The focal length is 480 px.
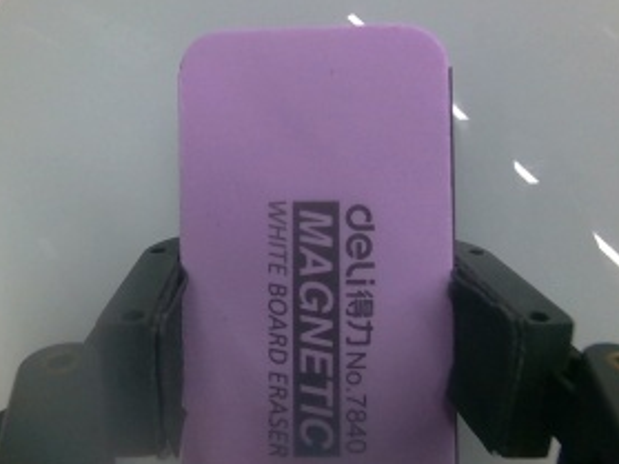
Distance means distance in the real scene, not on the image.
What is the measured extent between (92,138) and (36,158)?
0.024m

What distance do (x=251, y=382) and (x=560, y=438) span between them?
4.8 cm

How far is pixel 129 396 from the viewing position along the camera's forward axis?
69 mm

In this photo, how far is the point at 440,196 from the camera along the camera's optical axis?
3.38 inches

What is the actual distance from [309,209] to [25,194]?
120 mm

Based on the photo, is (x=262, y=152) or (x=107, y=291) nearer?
(x=262, y=152)

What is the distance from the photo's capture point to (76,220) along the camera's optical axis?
149mm

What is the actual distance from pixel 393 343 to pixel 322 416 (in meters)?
0.018

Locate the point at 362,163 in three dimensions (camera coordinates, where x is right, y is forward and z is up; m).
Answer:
(0.009, 0.086, 0.012)

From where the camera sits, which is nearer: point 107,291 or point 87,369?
point 87,369

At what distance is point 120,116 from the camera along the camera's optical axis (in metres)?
0.146

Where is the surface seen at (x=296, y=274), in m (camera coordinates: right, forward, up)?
(-0.003, 0.085, -0.007)

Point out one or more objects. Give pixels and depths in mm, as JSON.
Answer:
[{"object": "board", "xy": [18, 178], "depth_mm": 157}, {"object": "eraser", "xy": [320, 245], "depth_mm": 85}]

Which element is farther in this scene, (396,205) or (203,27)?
(203,27)

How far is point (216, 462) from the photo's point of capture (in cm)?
8.4

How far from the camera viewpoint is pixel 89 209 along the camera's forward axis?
0.148 m

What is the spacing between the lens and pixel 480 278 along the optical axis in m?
0.083

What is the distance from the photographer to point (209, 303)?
8.5 centimetres
